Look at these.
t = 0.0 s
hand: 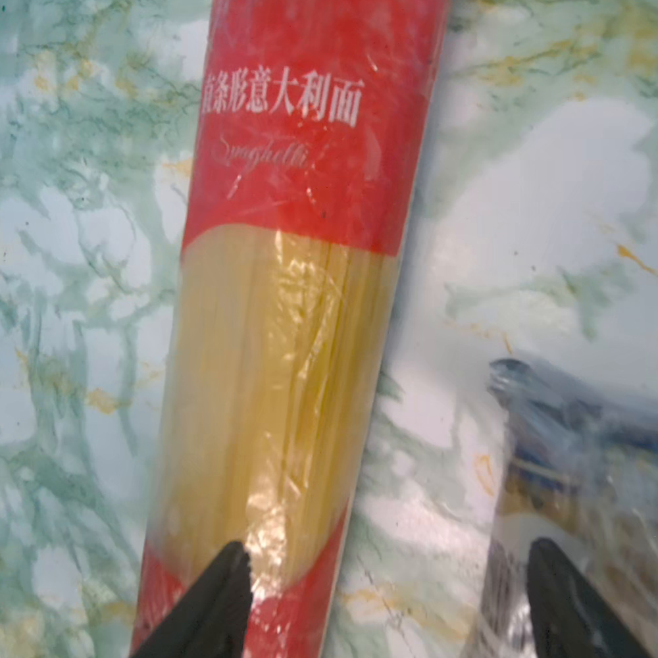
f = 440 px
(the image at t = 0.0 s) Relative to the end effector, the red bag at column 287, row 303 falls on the left.
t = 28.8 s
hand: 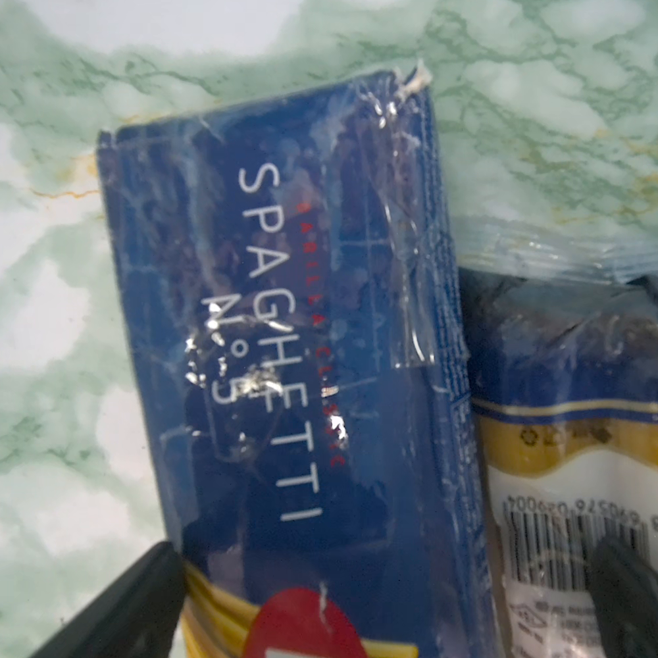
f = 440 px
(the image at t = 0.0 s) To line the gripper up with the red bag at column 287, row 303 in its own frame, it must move 3 centimeters up.
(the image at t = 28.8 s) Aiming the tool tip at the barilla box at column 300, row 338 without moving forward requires 2 centimeters to the left and 4 centimeters up.
